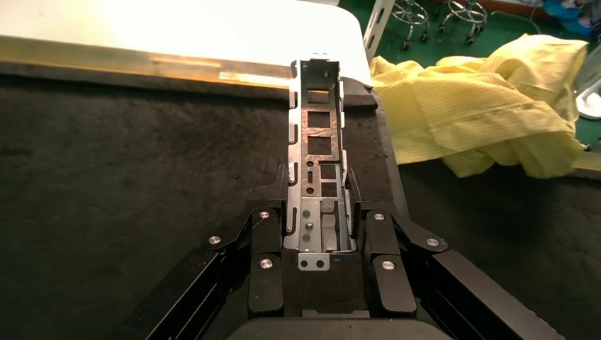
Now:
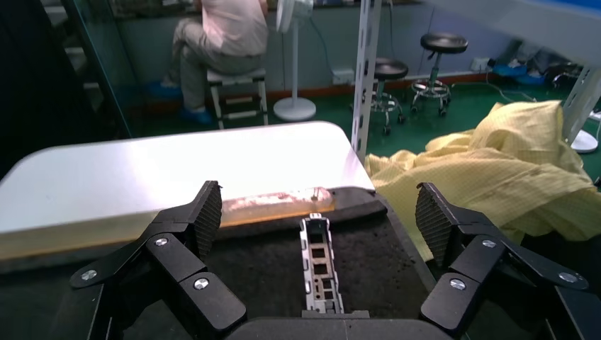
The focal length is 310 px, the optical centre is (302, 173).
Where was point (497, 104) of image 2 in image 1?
[524, 35]
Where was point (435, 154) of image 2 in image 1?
[442, 70]
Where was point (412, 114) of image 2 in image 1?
[438, 35]
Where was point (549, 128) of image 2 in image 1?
[563, 68]
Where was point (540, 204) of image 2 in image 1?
[518, 136]
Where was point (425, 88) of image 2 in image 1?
[462, 9]
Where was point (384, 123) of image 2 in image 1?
[405, 37]
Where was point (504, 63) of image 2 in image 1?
[557, 1]
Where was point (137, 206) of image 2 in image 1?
[135, 45]
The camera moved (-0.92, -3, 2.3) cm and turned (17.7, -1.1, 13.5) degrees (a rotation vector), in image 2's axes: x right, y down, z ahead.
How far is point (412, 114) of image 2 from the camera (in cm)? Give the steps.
Same point in image 1: (438, 35)
Lens distortion: small
Corrected for the turn = (438, 35) rotated by (-17.7, 1.1, -13.5) degrees = (410, 112)
Disparity in x = 410 - 412 = -2 px, too small to triangulate
Estimated depth ~ 243.1 cm
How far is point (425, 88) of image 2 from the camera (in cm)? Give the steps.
Same point in image 1: (462, 9)
Lens distortion: small
Corrected for the turn = (462, 9) rotated by (-17.7, 1.1, -13.5) degrees = (423, 87)
Disparity in x = 423 - 425 = -2 px, too small to triangulate
Estimated depth ~ 245.7 cm
